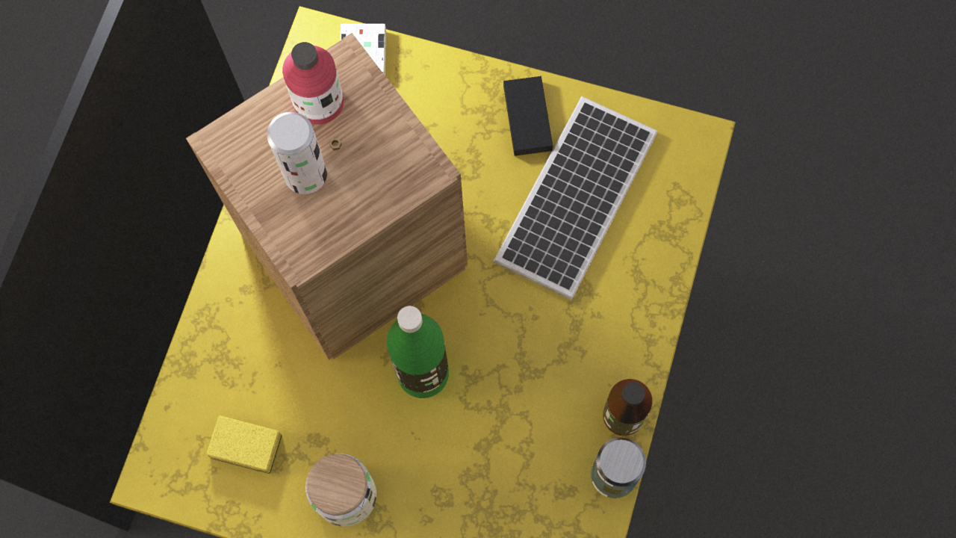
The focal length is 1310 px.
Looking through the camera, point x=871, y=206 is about 2.82 m away.
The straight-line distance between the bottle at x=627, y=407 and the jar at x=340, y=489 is 0.40 m.
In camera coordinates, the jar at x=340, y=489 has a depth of 1.75 m.
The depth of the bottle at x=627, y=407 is 1.77 m.
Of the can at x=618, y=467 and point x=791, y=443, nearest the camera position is the can at x=618, y=467.
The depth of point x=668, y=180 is 2.00 m.
